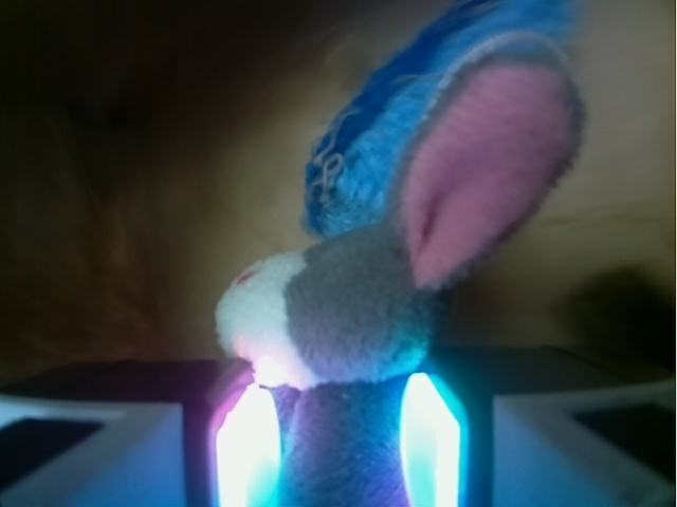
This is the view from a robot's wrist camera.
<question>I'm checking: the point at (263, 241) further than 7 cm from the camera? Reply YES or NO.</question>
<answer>YES</answer>
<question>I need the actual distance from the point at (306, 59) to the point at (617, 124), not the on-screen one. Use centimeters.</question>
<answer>8.9 cm</answer>
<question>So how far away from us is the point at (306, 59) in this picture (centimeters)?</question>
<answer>10.8 cm</answer>
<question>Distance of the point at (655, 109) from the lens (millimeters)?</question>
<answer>76 mm</answer>
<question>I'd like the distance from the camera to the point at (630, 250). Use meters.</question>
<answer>0.084 m</answer>
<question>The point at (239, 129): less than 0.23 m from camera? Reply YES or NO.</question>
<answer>YES</answer>
